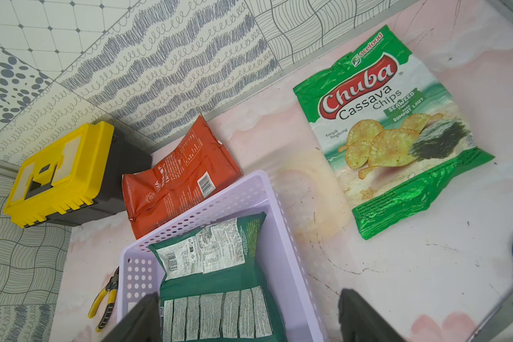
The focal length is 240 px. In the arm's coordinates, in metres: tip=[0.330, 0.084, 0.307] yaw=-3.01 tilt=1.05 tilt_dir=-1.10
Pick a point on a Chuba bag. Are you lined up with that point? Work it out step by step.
Chuba bag: pixel (389, 134)
Where the gripper would land if lowered straight down: (356, 307)
Offset right in the image ≈ 0.091 m
Offset up in the image ≈ 0.214 m
Image right, in the arm's axes = (cos(yaw), sin(yaw)) = (cos(-3.01), sin(-3.01)) = (-0.991, -0.131)
Image up, in the arm's axes = (-sin(yaw), cos(yaw)) = (0.131, -0.991)
Move = offset right × image right + offset up × image up = 0.091 × (-0.991, -0.131) + 0.214 × (0.131, -0.991) = (-0.062, -0.224) m
New position = tip + move = (0.330, 0.084) + (-0.062, -0.224) = (0.268, -0.140) m
Length of the move = √((-0.062)² + (-0.224)²) = 0.232 m
Lined up (within 0.02 m)? 0.232 ≥ 0.02, so no
